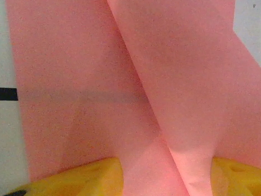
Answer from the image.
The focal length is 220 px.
Which horizontal and vertical shift centers the end effector on the paper at [167, 64]? (in centimetres) -> Right 0.1 cm, up 3.9 cm.
With 0.99 cm more along my pointing direction, would I still be short of the paper at [167, 64]? Reply YES or NO. -> YES.
